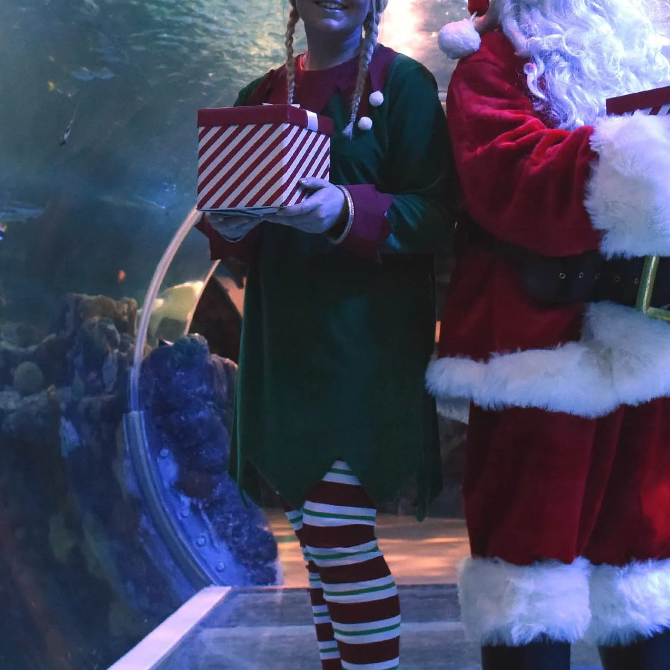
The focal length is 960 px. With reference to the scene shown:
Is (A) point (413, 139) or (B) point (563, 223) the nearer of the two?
(B) point (563, 223)

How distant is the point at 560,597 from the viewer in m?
1.67

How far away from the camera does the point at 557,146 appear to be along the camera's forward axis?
155 centimetres

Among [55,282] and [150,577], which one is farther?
[150,577]

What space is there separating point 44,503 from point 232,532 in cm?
122

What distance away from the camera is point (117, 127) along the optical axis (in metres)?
3.20

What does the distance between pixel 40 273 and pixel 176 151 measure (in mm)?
758

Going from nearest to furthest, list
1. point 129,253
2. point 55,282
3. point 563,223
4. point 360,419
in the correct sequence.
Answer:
point 563,223, point 360,419, point 55,282, point 129,253

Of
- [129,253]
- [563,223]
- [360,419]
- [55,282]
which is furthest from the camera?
[129,253]

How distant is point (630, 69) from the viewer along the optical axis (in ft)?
5.73

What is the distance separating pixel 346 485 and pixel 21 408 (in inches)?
56.8

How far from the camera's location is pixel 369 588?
6.05 feet

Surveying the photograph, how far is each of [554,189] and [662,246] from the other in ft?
0.65

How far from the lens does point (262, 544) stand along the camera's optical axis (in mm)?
4239

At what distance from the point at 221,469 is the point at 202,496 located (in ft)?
0.47

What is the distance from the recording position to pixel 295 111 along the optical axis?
1.58 meters

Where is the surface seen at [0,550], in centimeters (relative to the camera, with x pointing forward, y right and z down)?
(273, -88, 56)

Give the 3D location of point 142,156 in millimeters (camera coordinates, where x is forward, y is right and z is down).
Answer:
(3449, -680, -637)

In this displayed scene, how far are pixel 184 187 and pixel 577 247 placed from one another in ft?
7.85

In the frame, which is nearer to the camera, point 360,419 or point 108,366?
point 360,419

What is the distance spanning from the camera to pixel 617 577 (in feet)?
5.68

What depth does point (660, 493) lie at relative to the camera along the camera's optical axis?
5.67ft

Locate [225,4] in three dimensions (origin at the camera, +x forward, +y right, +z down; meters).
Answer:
(2.96, -0.35, -1.04)
